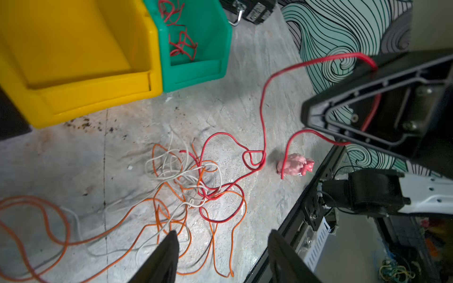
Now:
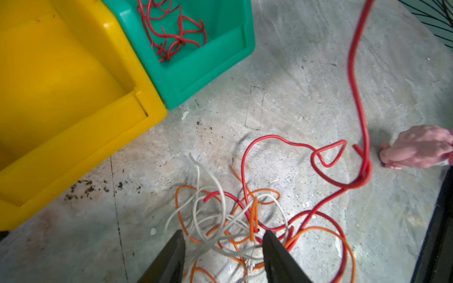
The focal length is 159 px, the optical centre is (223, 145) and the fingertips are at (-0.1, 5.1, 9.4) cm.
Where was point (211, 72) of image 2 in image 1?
[196, 79]
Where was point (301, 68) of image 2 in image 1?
[249, 99]
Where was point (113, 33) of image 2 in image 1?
[152, 37]
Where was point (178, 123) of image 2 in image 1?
[162, 102]
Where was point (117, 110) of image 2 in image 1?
[132, 79]
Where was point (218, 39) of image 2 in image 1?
[205, 61]
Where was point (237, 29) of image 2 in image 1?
[217, 60]
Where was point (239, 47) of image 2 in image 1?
[216, 72]
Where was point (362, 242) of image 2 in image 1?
[255, 210]
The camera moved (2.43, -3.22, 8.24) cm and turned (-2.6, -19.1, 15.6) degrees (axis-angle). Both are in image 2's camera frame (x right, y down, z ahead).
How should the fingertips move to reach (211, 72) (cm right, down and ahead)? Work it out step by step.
Match in image 1: (196, 79)
Lens distortion: small
Without the rotation = (196, 79) rotated by (2.6, 19.1, -15.6) degrees = (231, 74)
Disparity in x = 231 − 211 = 20 px
Pixels from centre = 231 − 223 = 8 px
Depth = (focal length × move right − pixels from centre × move ahead) / disparity = (159 × 2.43 − 8 × 8.24) / 20 = (386.37 − 65.92) / 20 = 320.45 / 20 = 16.0 cm
Right of the camera ≈ -1.2 cm
Down from the camera ≈ -6.9 cm
From the fingertips = (right, down, depth) − fingertips = (-1.2, -6.9, 16.0) − (-0.1, 5.1, 9.4) = (-1.1, -12.0, 6.6) cm
Would closing now pinch that exact spot? no
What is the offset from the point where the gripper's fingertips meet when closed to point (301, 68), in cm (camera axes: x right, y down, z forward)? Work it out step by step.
Match in image 1: (249, 99)
Lens distortion: small
Without the rotation = (249, 99) rotated by (2.6, 19.1, -15.6) degrees = (292, 72)
Disparity in x = 292 − 301 = -9 px, too small to triangulate
Estimated depth ≈ 22.6 cm
Right of the camera ≈ 11.2 cm
Down from the camera ≈ -10.2 cm
From the fingertips = (right, down, depth) − fingertips = (11.2, -10.2, 22.6) − (-0.1, 5.1, 9.4) = (11.3, -15.3, 13.2) cm
Would closing now pinch that exact spot? no
